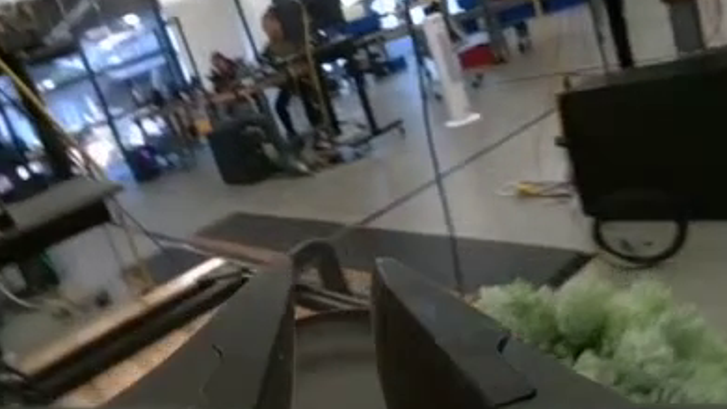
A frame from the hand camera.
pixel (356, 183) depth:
4.30 metres
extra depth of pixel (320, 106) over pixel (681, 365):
4.51 metres
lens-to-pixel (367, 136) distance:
4.99 metres
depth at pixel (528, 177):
3.37 metres
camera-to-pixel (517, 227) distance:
2.84 metres
